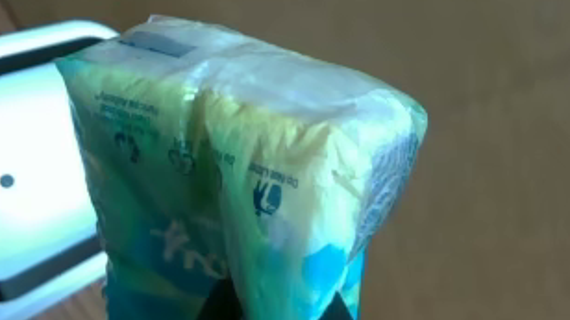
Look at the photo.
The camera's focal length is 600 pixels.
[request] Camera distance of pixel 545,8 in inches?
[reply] About 6.9 inches
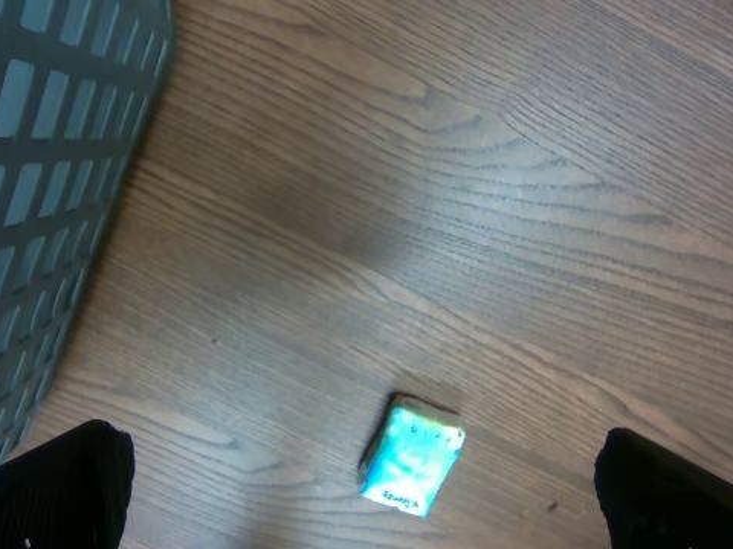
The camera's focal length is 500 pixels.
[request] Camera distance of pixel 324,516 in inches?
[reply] About 15.1 inches
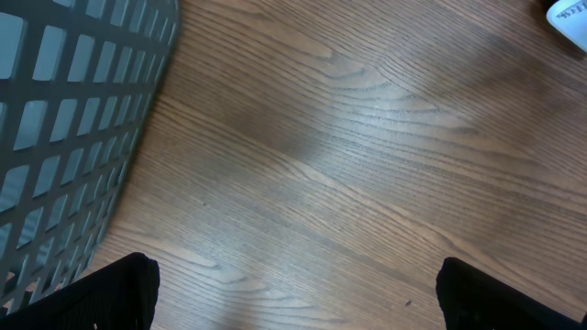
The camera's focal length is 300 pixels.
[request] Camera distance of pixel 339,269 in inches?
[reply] About 14.6 inches
